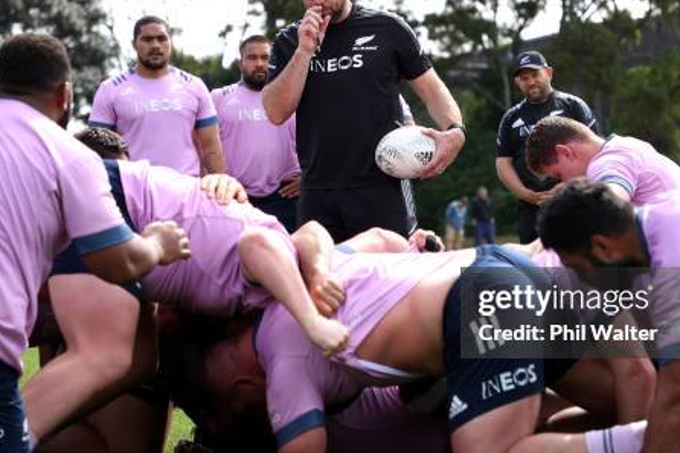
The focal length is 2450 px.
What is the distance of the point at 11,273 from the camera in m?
7.83

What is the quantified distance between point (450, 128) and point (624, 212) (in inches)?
218

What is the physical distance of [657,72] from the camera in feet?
234

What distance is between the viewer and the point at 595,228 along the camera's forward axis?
8129 millimetres

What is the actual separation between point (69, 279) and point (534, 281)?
186 cm

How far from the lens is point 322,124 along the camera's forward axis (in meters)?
13.7

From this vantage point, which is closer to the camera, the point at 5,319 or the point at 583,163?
the point at 5,319

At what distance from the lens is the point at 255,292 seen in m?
10.3

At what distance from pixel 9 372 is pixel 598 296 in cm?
277

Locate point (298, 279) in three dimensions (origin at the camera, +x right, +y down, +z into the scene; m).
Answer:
(-0.16, 0.21, 9.54)

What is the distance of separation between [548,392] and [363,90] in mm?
3214

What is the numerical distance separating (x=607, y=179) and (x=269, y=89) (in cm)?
260

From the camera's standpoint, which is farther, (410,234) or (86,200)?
(410,234)

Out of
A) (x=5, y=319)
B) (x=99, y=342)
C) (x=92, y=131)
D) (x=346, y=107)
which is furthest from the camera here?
(x=346, y=107)

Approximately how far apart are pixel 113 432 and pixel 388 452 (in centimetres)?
130

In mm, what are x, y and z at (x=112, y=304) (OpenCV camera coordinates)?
(-910, 311, 9791)

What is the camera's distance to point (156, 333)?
33.9 ft

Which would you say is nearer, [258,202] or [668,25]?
[258,202]

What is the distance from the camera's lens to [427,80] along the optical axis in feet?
46.4

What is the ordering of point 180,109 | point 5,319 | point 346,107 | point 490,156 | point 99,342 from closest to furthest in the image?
point 5,319
point 99,342
point 346,107
point 180,109
point 490,156

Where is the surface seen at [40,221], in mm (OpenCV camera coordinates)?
(-961, -15, 7867)

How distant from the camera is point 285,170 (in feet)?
59.5

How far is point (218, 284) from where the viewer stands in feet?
33.8
